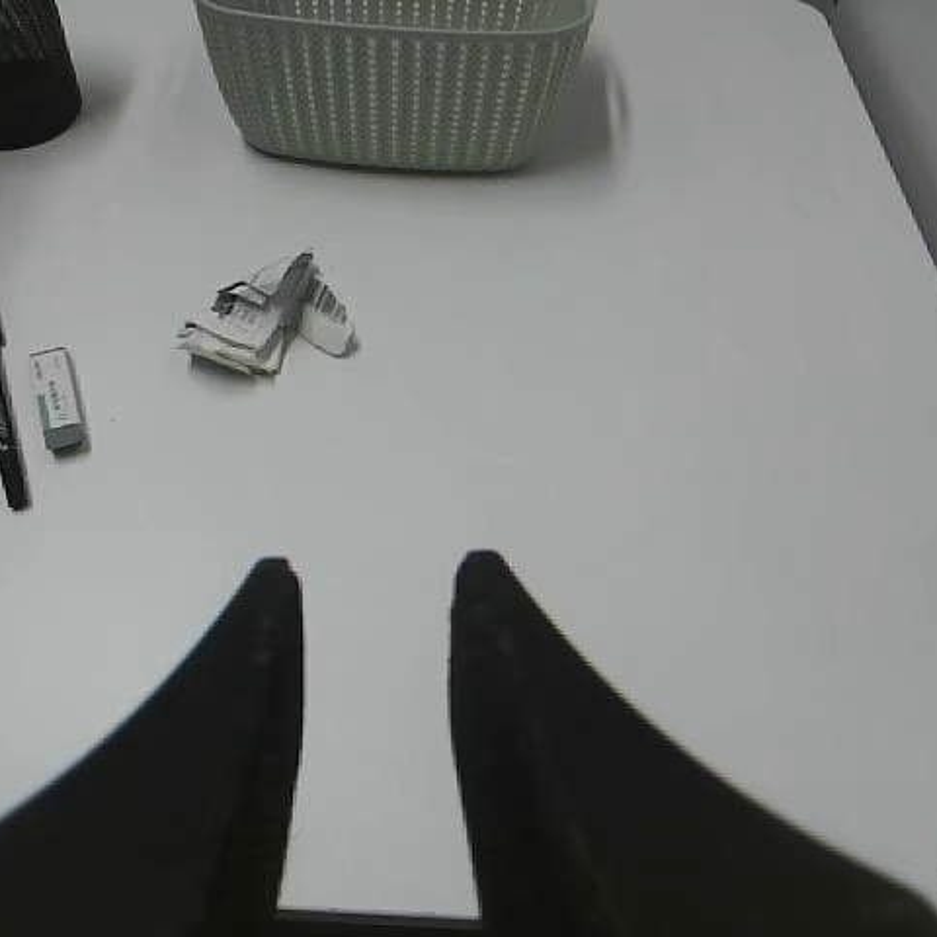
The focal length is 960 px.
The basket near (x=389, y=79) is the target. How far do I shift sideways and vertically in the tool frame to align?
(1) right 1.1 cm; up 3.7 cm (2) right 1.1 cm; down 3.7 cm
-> 1
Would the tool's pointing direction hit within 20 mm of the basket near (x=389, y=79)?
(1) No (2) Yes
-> 1
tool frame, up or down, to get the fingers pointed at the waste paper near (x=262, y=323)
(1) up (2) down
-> 2
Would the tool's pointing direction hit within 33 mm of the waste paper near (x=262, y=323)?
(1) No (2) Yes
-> 1
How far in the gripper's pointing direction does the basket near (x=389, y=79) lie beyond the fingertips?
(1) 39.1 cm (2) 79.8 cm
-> 1
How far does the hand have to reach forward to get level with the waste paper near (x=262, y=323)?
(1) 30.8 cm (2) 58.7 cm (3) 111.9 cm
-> 1
